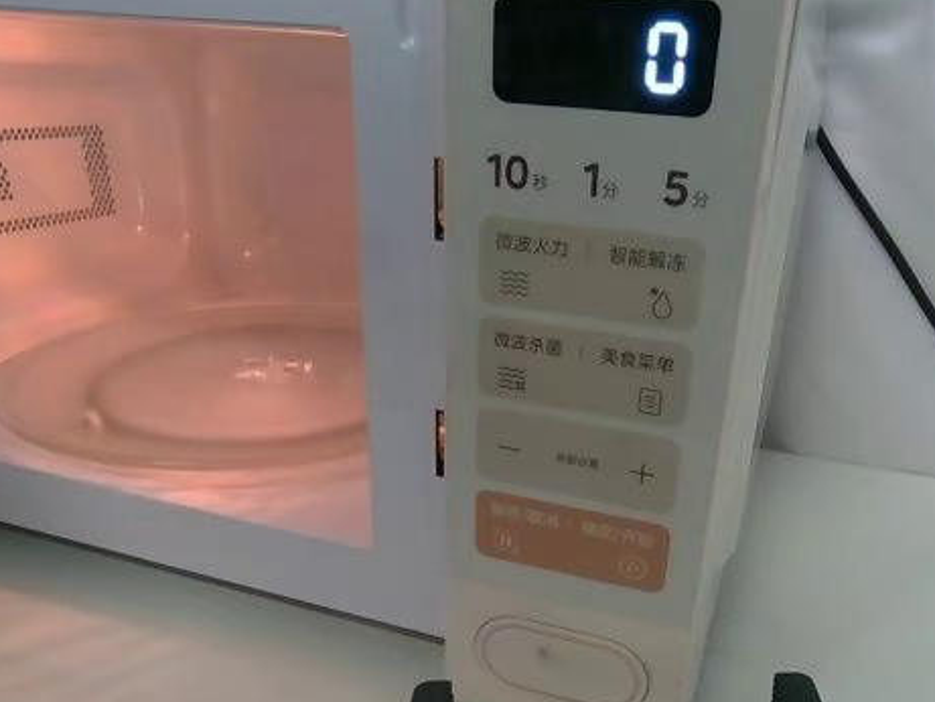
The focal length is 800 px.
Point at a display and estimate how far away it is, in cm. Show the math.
Location: (607, 51)
Endpoints: (493, 48), (714, 58)
Span in the image = sqrt((714 - 493)^2 + (58 - 48)^2) = 221 px
Actual span ≈ 5.1 cm
Depth = focal length * actual span / span in the image = 800 * 5.1 / 221 = 18.5 cm
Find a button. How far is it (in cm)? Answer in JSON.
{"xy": [558, 664], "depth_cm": 25.2}
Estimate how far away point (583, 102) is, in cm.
18.4
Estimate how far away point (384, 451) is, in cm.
24.4
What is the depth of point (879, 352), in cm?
47.2
